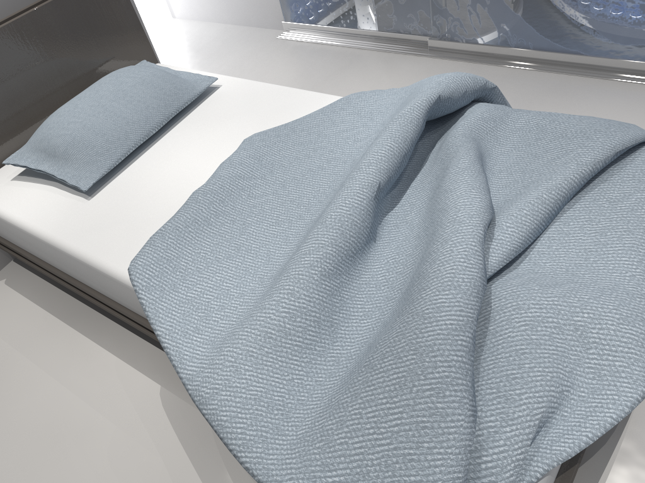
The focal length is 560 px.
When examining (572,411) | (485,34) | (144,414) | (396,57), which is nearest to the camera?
(572,411)

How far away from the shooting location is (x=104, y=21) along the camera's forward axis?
2307mm

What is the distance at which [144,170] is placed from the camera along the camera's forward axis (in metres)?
1.88

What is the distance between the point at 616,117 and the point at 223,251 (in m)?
1.74

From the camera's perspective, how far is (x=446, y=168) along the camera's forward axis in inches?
55.8

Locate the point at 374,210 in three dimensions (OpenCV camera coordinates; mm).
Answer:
(126, -74, 1350)

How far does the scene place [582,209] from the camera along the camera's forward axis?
132 cm

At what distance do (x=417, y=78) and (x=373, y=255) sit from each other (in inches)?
68.0

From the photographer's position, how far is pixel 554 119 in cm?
153

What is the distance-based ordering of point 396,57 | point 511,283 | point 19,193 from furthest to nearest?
point 396,57
point 19,193
point 511,283

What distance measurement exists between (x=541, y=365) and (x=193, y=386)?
2.30ft

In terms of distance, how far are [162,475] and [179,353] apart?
491 millimetres

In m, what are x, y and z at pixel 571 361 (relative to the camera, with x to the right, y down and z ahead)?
(0.45, 0.22, 1.01)

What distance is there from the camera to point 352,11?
311 cm

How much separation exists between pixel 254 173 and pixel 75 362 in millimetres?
916

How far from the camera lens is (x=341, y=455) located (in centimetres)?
95

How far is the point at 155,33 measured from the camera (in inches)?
155

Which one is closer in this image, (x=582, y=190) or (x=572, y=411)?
(x=572, y=411)

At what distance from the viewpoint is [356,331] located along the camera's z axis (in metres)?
1.19

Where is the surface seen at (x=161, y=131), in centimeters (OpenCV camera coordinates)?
(-59, -41, 205)

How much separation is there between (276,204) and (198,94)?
0.80 meters

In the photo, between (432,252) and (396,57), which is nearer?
(432,252)

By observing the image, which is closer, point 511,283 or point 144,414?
point 511,283
